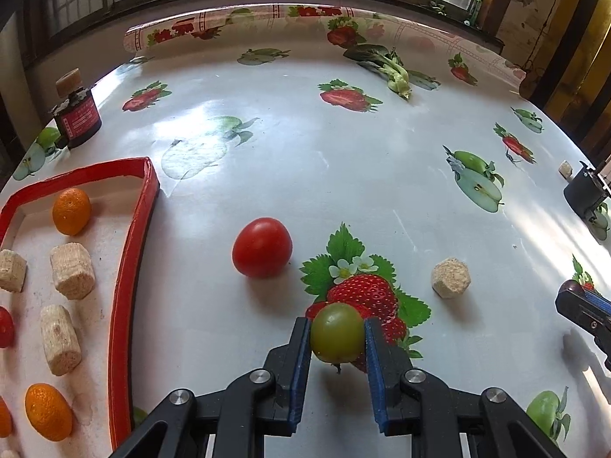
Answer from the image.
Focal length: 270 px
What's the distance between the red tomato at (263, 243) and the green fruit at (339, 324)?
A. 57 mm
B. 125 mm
A.
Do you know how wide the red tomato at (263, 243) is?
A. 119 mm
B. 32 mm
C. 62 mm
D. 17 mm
B.
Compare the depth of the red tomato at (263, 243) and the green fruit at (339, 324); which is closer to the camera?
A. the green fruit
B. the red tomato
A.
